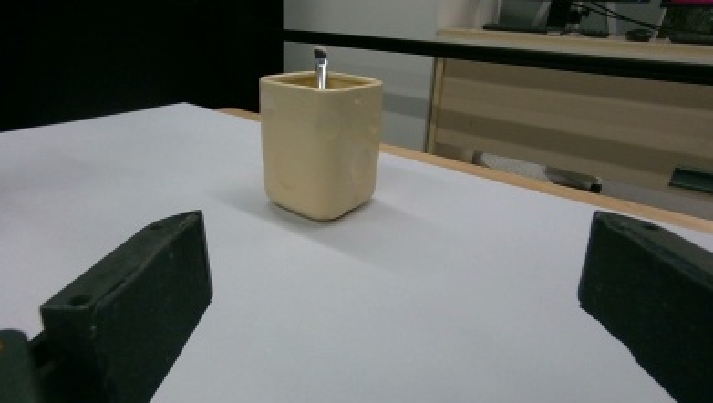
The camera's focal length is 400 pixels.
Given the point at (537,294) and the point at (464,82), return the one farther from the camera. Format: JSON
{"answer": "point at (464,82)"}
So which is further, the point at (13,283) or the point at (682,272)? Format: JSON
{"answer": "point at (13,283)"}
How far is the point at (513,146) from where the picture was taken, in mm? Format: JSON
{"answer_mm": 1433}
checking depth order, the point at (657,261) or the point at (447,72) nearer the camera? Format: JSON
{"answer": "point at (657,261)"}
